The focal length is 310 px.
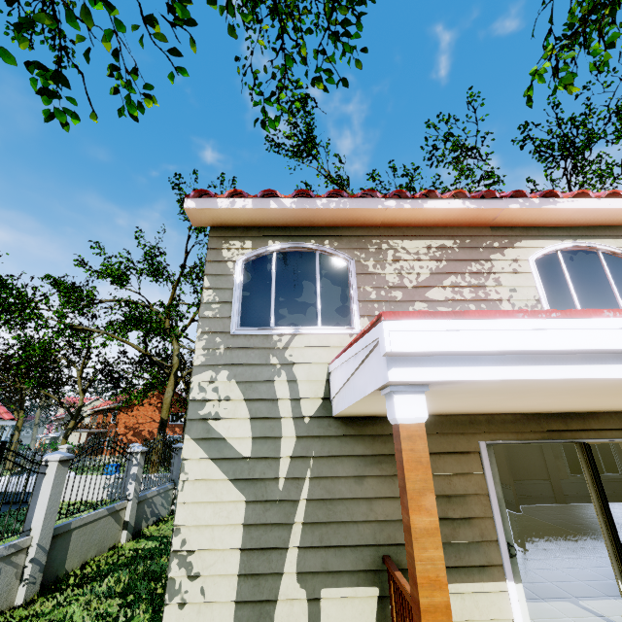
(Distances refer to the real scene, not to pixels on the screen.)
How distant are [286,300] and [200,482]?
2790 millimetres

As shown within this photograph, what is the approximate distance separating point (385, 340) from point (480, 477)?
3873mm

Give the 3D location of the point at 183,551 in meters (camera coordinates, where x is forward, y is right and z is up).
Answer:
(3.75, -1.54, -2.90)

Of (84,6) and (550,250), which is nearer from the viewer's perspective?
(84,6)

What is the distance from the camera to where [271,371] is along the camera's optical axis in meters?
4.57

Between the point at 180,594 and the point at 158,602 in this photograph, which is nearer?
the point at 180,594

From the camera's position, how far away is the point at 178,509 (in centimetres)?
391

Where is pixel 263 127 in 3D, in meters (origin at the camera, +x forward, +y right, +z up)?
(4.10, -0.62, 2.41)

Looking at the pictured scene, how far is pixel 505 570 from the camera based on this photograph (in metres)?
3.74

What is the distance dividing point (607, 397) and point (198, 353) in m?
4.57

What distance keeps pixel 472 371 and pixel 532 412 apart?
3825 mm

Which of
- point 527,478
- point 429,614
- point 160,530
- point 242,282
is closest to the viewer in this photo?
point 429,614

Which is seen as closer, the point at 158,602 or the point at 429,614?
the point at 429,614

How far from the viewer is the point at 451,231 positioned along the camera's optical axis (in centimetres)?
555

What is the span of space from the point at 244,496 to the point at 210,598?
1068 millimetres

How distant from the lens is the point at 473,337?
4.81 ft

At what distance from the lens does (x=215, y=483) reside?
4023 mm

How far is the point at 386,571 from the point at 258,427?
230 centimetres

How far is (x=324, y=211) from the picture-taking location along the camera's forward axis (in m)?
5.17

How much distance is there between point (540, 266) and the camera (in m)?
5.39

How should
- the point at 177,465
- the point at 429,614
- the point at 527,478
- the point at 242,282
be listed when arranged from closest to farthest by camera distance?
the point at 429,614 → the point at 242,282 → the point at 527,478 → the point at 177,465

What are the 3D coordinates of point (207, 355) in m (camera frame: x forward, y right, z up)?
(4.64, -1.54, -0.66)

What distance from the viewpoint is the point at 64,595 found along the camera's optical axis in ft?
18.2
